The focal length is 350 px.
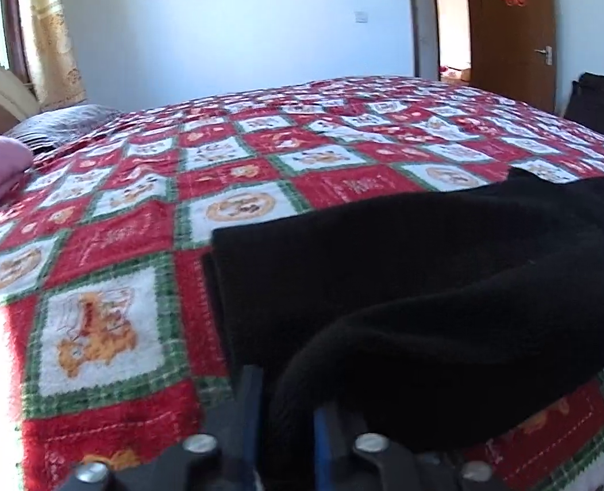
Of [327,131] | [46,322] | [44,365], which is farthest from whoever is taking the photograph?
[327,131]

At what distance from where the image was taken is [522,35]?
80.64 inches

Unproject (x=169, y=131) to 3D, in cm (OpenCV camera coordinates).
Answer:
(-25.1, -22.5, 62.3)

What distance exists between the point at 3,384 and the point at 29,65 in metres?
1.815

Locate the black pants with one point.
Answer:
(434, 286)

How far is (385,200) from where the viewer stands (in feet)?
0.603

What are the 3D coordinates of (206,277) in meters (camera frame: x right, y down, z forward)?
(-0.047, 0.015, 0.167)

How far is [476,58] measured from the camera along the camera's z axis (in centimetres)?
267.1

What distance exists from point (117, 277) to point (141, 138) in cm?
51.5

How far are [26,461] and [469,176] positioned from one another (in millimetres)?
394

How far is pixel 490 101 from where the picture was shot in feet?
3.126

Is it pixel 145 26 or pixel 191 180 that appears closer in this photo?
pixel 191 180

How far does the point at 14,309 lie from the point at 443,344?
24.6 centimetres

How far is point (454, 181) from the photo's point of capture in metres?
0.292

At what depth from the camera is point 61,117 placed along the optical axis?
943 mm

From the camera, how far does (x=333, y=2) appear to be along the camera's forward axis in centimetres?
208.7

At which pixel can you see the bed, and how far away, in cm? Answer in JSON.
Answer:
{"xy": [106, 263], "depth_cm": 20.4}

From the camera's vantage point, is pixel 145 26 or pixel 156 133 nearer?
pixel 156 133

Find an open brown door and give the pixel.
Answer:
(513, 10)

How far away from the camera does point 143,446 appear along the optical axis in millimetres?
114
